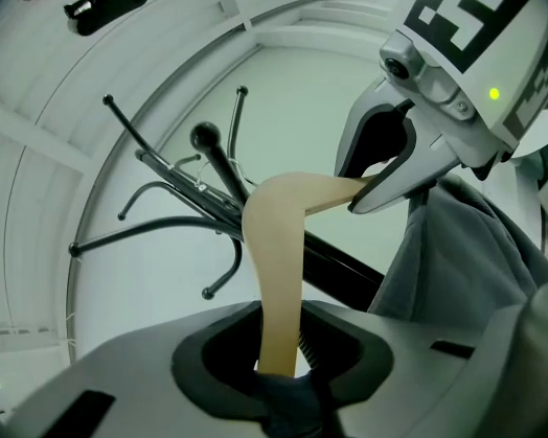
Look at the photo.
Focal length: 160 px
how far between pixel [263, 282] and pixel [143, 295]
[cm] -> Taking depth into account, pixel [263, 282] and pixel [143, 295] are 85.3 cm apart.
At what distance from the camera does pixel [365, 122] appear, in cm? -> The estimated depth of pixel [365, 122] from the camera is 11.9 cm.
Which is nearest the camera out of pixel [182, 189] and pixel [177, 243]? -> Of the two, pixel [182, 189] and pixel [177, 243], the one nearest the camera is pixel [182, 189].
Depth estimate for pixel [163, 102], please. [cm] -> In this image, the depth of pixel [163, 102] is roughly 88.7 cm.
need distance pixel [182, 189] to pixel [365, 122]
[cm] -> The 3D distance between pixel [182, 189] and pixel [365, 122] comes to 25.7 cm.
